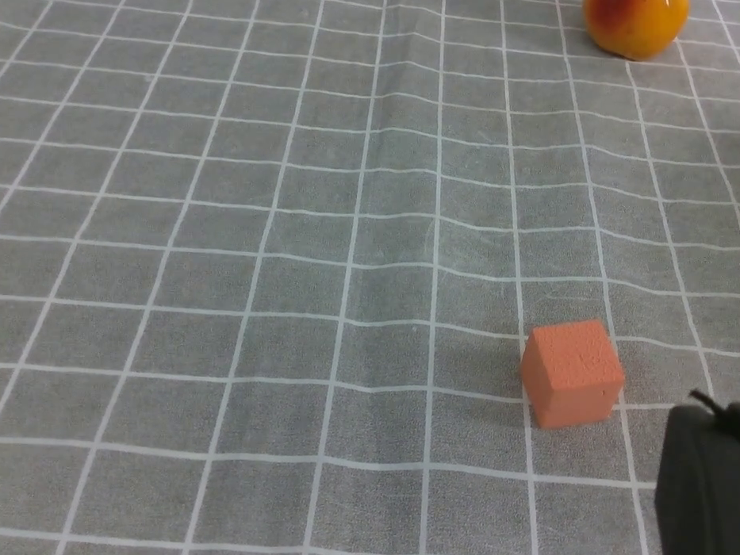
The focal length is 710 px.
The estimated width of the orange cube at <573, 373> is 4.8 cm.
